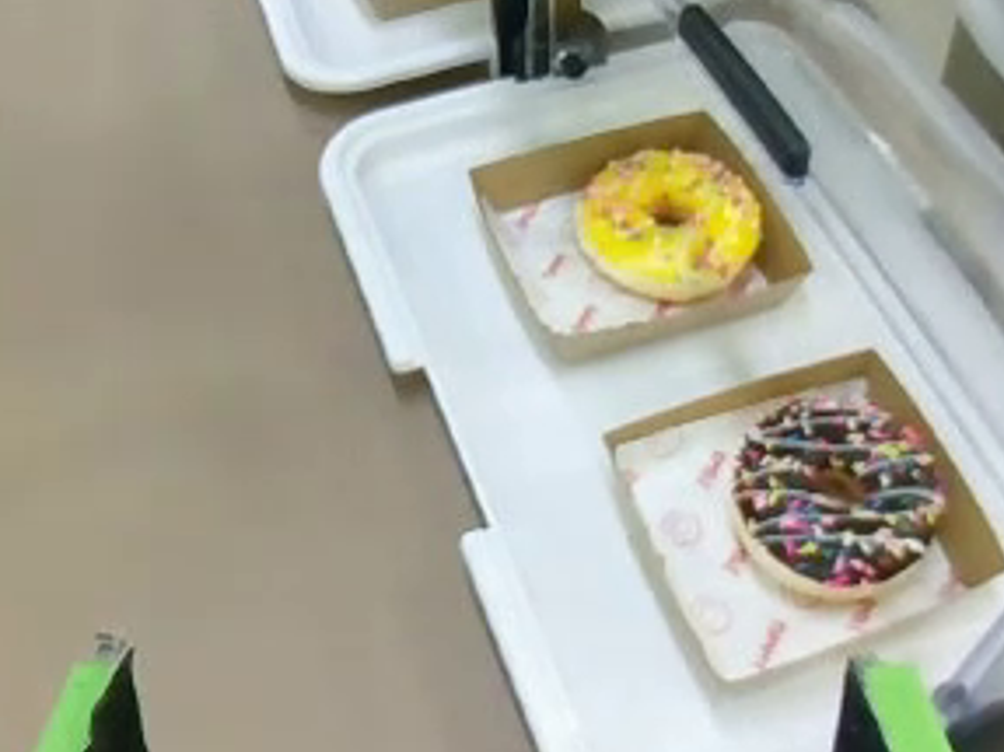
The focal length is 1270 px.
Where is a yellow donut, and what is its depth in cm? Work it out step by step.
Position in the image: (666, 215)
Opposite edges: (578, 225), (760, 225)
Span in the image = 760 - 578 = 182 px
Actual span ≈ 9.4 cm
Depth = focal length * actual span / span in the image = 1270 * 9.4 / 182 = 65.6 cm
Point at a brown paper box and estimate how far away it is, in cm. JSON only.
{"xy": [557, 169], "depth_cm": 68.5}
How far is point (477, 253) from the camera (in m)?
0.669
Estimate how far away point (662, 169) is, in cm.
66.2
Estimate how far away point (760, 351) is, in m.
0.612
